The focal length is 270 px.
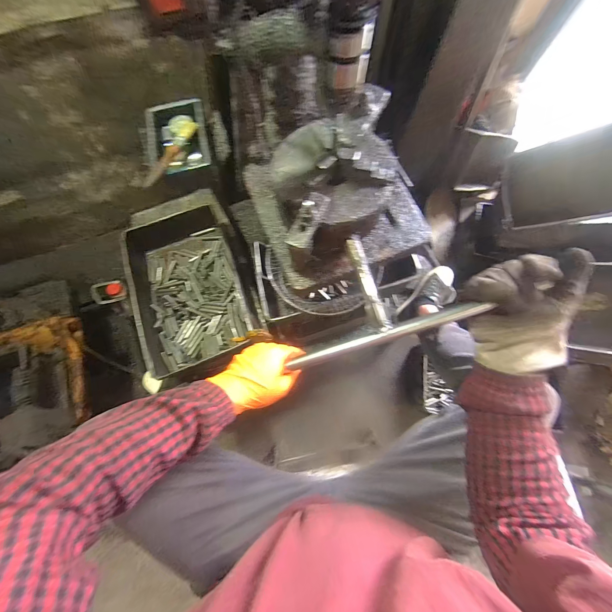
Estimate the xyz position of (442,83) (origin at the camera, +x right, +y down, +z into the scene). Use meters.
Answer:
(0.526, -0.857, 1.039)

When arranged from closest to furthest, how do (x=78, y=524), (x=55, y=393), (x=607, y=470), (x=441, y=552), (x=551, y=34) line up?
(x=78, y=524), (x=441, y=552), (x=55, y=393), (x=607, y=470), (x=551, y=34)

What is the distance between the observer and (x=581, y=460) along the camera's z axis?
139.9cm

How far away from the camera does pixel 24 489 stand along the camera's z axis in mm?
220

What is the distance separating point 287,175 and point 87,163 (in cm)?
128.9

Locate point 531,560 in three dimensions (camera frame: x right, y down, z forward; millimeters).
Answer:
(230, 260, 275)

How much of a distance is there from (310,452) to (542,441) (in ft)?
3.33

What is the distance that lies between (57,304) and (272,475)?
114.4 centimetres

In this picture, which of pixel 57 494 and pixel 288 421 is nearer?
pixel 57 494

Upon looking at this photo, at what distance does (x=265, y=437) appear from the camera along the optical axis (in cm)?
127.5

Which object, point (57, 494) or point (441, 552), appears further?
point (441, 552)

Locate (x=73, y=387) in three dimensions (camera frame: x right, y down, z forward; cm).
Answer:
(-78.0, 27.4, 90.6)

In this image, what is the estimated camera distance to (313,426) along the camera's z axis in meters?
1.22

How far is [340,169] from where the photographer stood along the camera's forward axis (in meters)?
0.41

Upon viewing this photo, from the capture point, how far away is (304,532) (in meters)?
0.32

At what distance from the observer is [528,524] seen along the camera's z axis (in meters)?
0.31

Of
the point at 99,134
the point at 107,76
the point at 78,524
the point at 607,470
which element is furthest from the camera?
the point at 607,470

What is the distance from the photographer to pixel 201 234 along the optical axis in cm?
91.3

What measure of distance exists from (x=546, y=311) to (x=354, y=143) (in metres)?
0.36

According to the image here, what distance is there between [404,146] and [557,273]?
1328 millimetres

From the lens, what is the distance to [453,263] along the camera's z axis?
1.64 meters

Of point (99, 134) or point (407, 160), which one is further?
point (407, 160)

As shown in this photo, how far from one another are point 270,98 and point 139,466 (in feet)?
2.00
